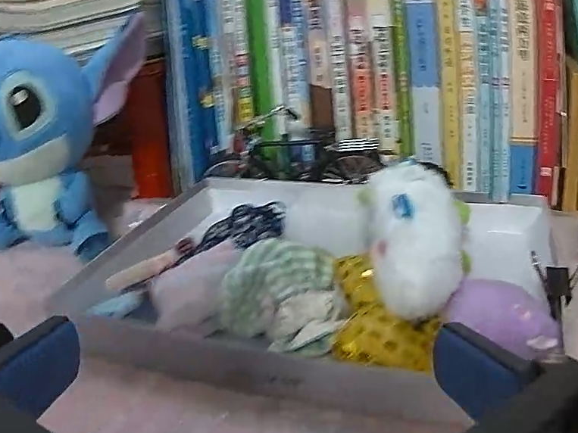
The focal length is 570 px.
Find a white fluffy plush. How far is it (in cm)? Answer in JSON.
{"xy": [417, 222], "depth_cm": 25.9}
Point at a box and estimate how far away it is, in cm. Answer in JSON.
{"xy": [505, 232], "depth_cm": 41.3}
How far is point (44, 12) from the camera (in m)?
0.510
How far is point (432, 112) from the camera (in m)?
0.503
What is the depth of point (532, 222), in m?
0.406
